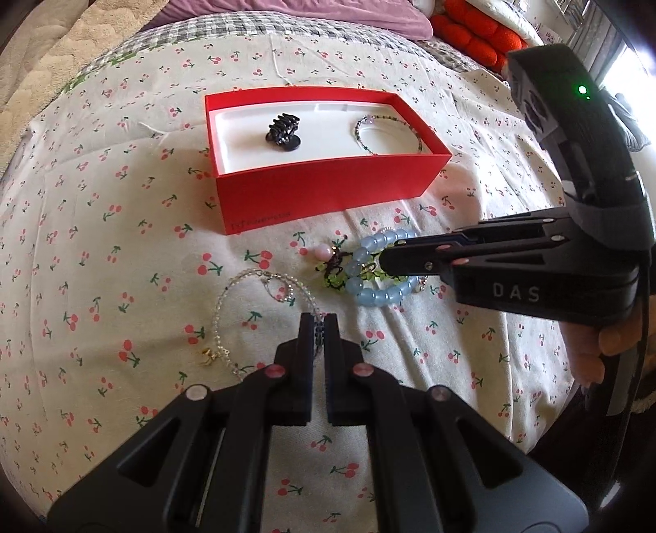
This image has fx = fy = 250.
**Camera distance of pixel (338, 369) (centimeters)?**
8.2

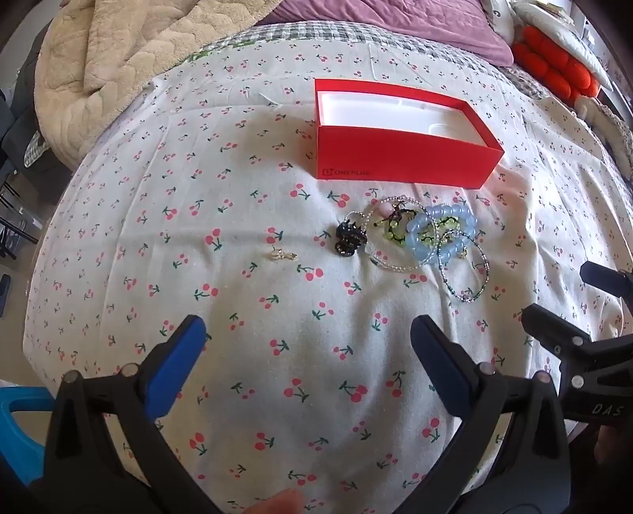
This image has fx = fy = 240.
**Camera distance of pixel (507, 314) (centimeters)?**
14.4

